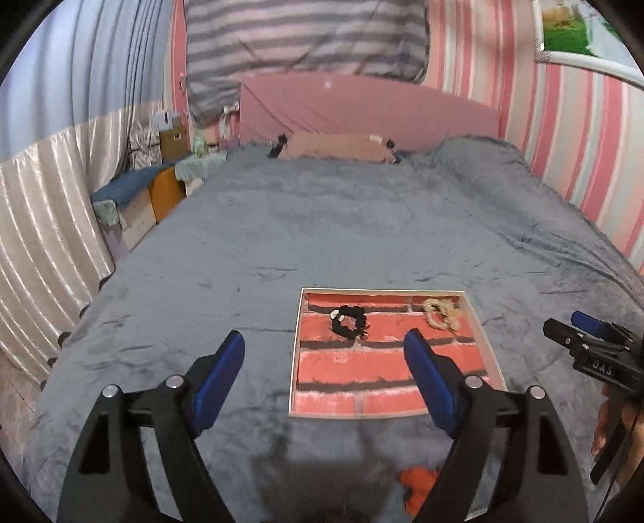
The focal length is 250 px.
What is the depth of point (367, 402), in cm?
31.2
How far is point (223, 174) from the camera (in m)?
1.06
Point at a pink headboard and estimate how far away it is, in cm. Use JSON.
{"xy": [417, 117], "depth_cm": 145.5}
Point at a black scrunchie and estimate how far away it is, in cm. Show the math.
Location: (356, 313)
Endpoints: (331, 320), (366, 324)
Apparent size = sqrt((366 - 331)**2 + (324 - 320)**2) = 35 px
True size ~ 6.1 cm
Depth = focal length * true size / apparent size = 250 * 6.1 / 35 = 43.6 cm
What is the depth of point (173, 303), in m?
0.43
